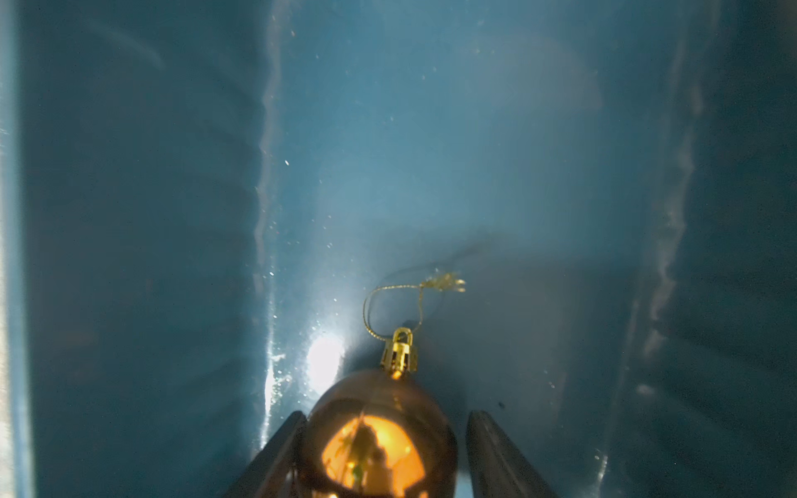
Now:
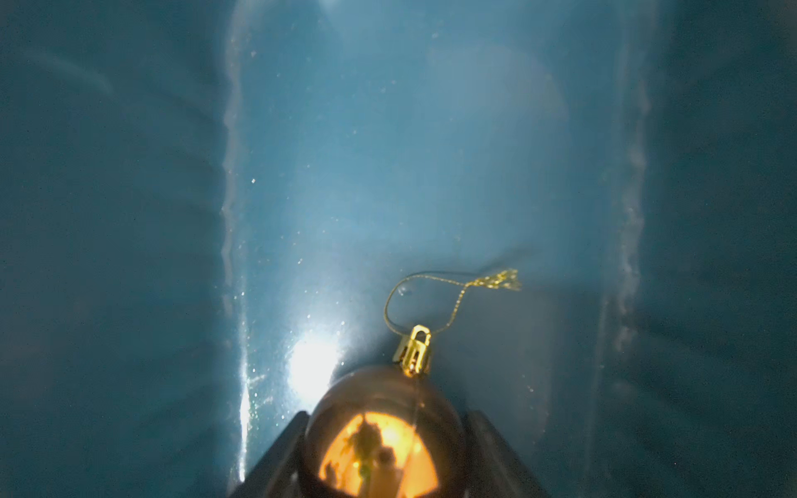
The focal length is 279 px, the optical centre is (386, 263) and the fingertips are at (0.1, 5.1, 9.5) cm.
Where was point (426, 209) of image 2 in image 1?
[459, 200]
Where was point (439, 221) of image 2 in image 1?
[472, 213]
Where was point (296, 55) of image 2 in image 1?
[336, 38]
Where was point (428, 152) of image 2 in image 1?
[465, 143]
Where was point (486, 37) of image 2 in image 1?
[534, 31]
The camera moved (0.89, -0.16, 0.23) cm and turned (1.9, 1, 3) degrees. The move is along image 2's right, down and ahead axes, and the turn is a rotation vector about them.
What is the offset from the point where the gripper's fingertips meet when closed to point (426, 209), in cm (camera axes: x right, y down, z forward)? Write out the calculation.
In image 1: (459, 200)
Lens distortion: small
Without the rotation = (459, 200) rotated by (-1.9, -1, -3) degrees = (450, 206)
Shift in x = 450 - 426 = 24 px
Pixels from centre = 450 - 386 = 64 px
Depth = (focal length · move right - pixels from centre · move ahead) / shift = (279 · 0.89 - 64 · 0.23) / 24 = (248.31 - 14.72) / 24 = 233.59 / 24 = 9.7 cm
Right of the camera = (x - centre x) · depth / focal length = (426 - 386) · 9.7 / 279 = 1.4 cm
Down from the camera = (y - centre y) · depth / focal length = (209 - 263) · 9.7 / 279 = -1.9 cm
Offset = (right, down, depth) - fingertips = (1.4, -1.9, 9.7) - (0.1, 5.1, 9.5) = (1.3, -7.0, 0.2) cm
Between the fingers? no
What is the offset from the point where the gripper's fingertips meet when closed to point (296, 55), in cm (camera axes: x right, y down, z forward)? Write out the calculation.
In image 1: (336, 38)
Lens distortion: small
Without the rotation = (336, 38) rotated by (-1.9, -1, -3) degrees = (321, 55)
Shift in x = 321 - 296 = 25 px
Pixels from centre = 321 - 386 = -65 px
Depth = (focal length · move right - pixels from centre · move ahead) / shift = (279 · 0.89 - (-65) · 0.23) / 25 = (248.31 - (-14.95)) / 25 = 263.26 / 25 = 10.5 cm
Right of the camera ≈ -3.4 cm
Down from the camera ≈ -7.3 cm
Offset = (right, down, depth) - fingertips = (-3.4, -7.3, 10.5) - (0.1, 5.1, 9.5) = (-3.5, -12.4, 1.0) cm
Between the fingers? no
